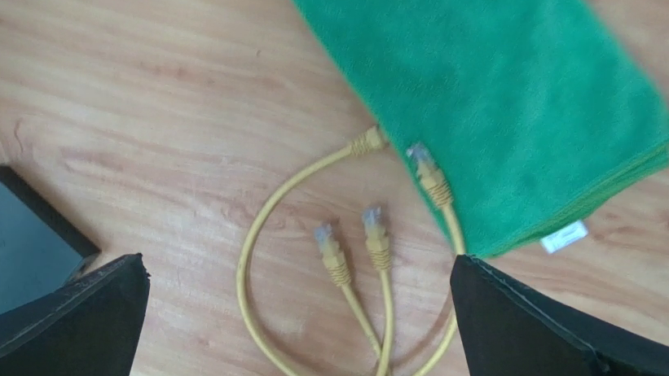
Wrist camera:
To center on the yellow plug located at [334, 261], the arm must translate right.
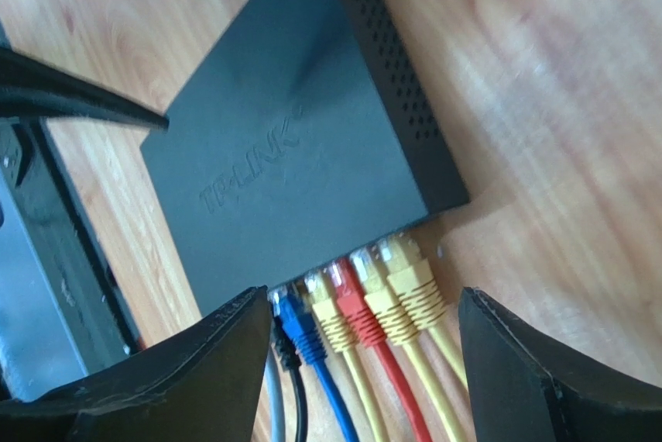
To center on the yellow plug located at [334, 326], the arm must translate left.
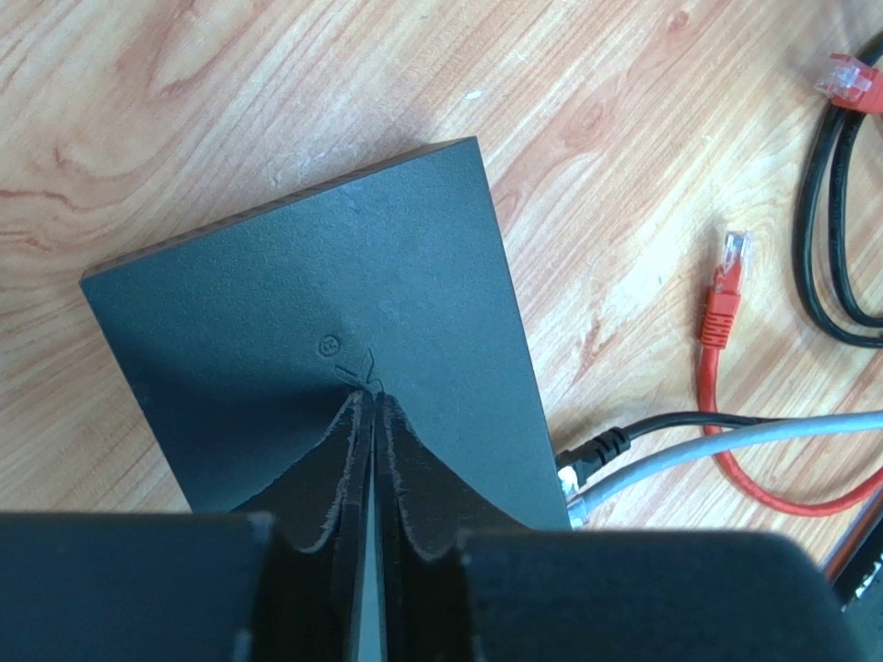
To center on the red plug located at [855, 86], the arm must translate right.
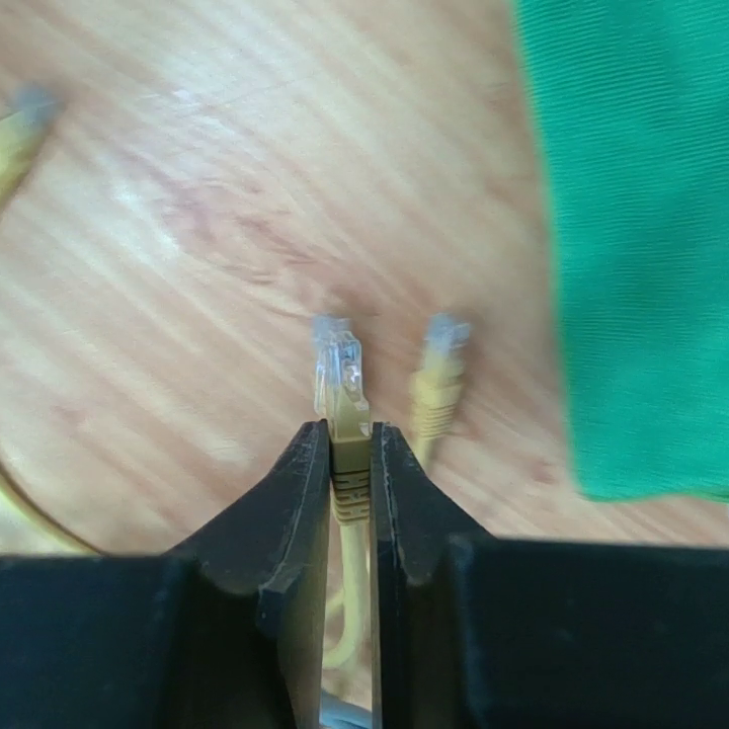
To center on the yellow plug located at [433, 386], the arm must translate right.
